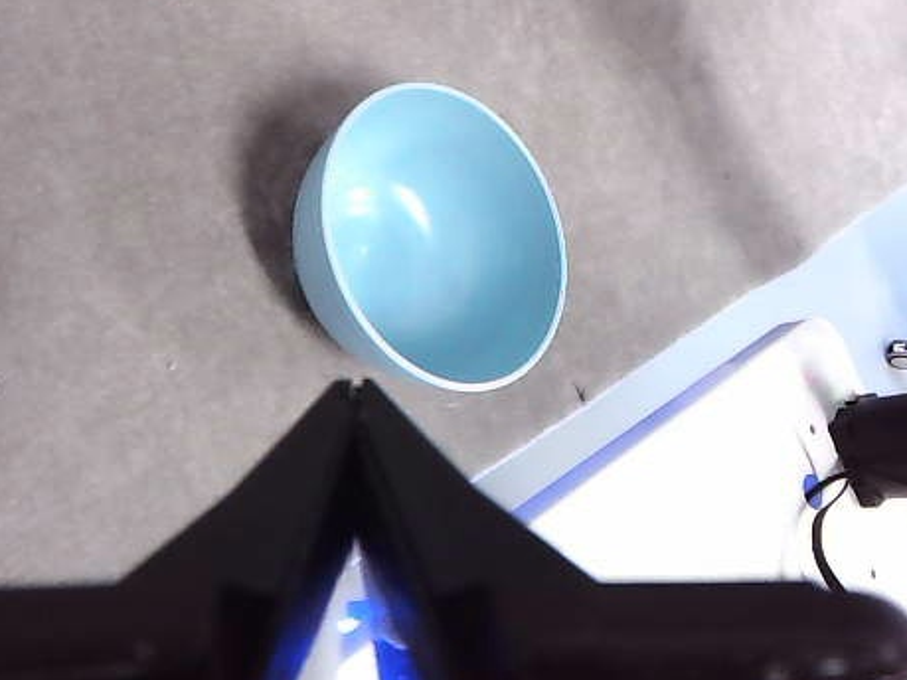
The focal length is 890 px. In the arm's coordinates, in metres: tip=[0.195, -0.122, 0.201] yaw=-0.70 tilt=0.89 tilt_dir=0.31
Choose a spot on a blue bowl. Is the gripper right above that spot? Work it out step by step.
Blue bowl: pixel (427, 226)
Spot straight below the gripper: (10, 516)
Offset right in the picture ~ 0.157 m
Offset up in the picture ~ 0.123 m
Picture right, in the arm's axes = (cos(yaw), sin(yaw)) = (cos(-0.70), sin(-0.70)) = (0.765, -0.644)
Picture up, in the arm's axes = (-sin(yaw), cos(yaw)) = (0.644, 0.765)
Move = offset right * picture right + offset up * picture up = 0.157 * (0.765, -0.644) + 0.123 * (0.644, 0.765) = (0.199, -0.007) m
New position = tip + move = (0.195, -0.122) + (0.199, -0.007) = (0.394, -0.129) m
Distance to move = sqrt(0.199**2 + (-0.007)**2) = 0.199 m
Lined up (within 0.02 m)? 0.199 >= 0.02, so no
